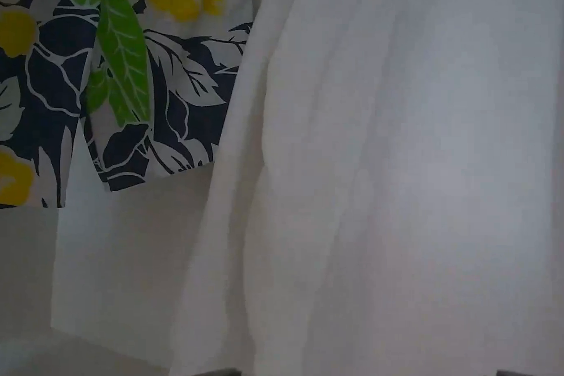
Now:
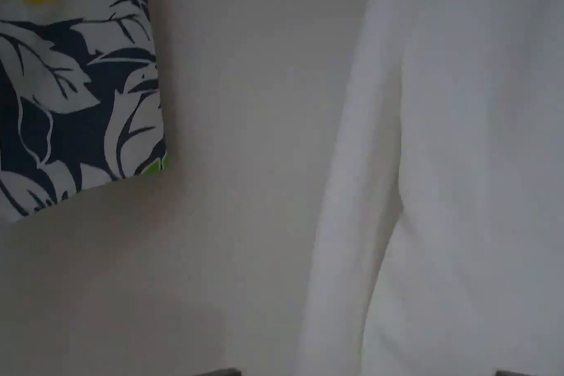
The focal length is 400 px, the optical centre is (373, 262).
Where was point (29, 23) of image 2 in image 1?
[177, 37]
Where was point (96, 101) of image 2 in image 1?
[222, 101]
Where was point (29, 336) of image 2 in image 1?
[131, 262]
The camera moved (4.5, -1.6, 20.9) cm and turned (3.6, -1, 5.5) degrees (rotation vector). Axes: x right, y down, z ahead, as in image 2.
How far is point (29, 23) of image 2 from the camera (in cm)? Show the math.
In image 1: (177, 37)
Lens distortion: too large to triangulate
Depth ≈ 30.3 cm
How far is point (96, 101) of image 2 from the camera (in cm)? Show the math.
In image 1: (222, 101)
Lens distortion: too large to triangulate
Depth ≈ 34.6 cm
